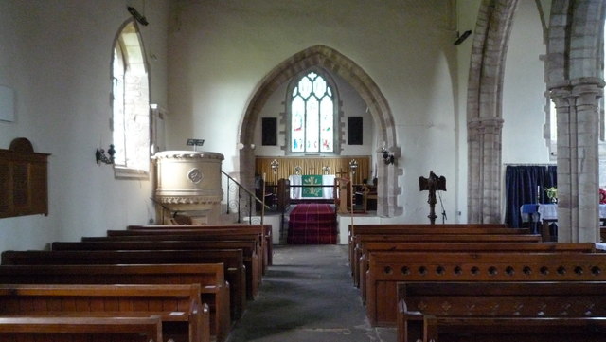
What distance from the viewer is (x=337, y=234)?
9664mm

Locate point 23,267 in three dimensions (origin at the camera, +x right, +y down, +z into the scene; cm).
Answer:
(-191, 66, 323)

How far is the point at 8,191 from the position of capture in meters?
3.98

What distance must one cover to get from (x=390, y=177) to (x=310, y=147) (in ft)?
23.0

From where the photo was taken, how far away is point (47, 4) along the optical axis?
15.7ft

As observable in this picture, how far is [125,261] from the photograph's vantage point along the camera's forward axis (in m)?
3.85

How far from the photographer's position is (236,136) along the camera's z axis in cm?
943

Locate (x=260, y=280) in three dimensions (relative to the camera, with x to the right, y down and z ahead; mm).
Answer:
(-491, 1281, 5512)

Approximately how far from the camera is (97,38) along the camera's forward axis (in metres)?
6.00

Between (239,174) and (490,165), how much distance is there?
15.3 feet

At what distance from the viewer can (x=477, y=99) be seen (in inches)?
337

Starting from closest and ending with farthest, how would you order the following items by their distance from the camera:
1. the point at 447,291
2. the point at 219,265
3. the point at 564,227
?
the point at 447,291, the point at 219,265, the point at 564,227

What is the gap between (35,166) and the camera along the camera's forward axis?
4410 millimetres

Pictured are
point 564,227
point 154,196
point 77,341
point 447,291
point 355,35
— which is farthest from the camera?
point 355,35

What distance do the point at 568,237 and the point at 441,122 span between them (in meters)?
4.72

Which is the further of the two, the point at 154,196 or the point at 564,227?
the point at 154,196

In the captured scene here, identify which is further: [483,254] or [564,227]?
[564,227]

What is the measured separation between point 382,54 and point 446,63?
129cm

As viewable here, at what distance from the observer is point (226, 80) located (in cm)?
945

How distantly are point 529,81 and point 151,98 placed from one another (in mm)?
7426

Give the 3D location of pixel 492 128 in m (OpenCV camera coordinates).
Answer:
(3.32, -0.75, 8.27)

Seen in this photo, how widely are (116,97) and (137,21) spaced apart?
1.26 metres

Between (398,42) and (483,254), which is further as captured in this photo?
(398,42)
